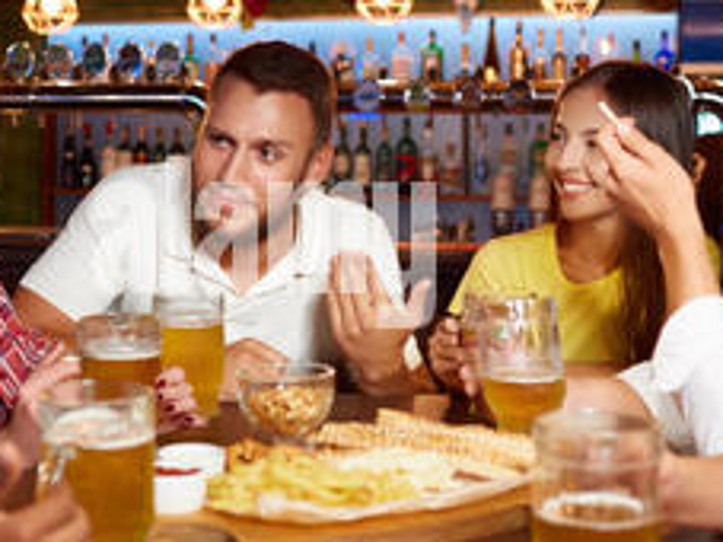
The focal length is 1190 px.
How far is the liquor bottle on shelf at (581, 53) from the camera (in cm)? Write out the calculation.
Edges: (586, 26), (579, 76)
True size ~ 29.2 cm
Size in pixels = sqrt((586 - 579)**2 + (76 - 26)**2) = 50 px
Distance = focal length * true size / size in pixels = 1190 * 29.2 / 50 = 695.0 cm
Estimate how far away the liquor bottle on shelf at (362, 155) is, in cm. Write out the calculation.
Edges: (362, 126), (362, 184)
True size ~ 33.0 cm
Size in pixels = 184 - 126 = 58 px
Distance = focal length * true size / size in pixels = 1190 * 33.0 / 58 = 677.1 cm
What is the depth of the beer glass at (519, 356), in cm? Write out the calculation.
Edges: (513, 296), (528, 433)
True size ~ 19.2 cm
Size in pixels = sqrt((528 - 513)**2 + (433 - 296)**2) = 138 px
Distance = focal length * true size / size in pixels = 1190 * 19.2 / 138 = 165.6 cm
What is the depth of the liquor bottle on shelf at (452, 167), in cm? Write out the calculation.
Edges: (453, 142), (452, 193)
True size ~ 29.0 cm
Size in pixels = sqrt((453 - 452)**2 + (193 - 142)**2) = 51 px
Distance = focal length * true size / size in pixels = 1190 * 29.0 / 51 = 676.7 cm
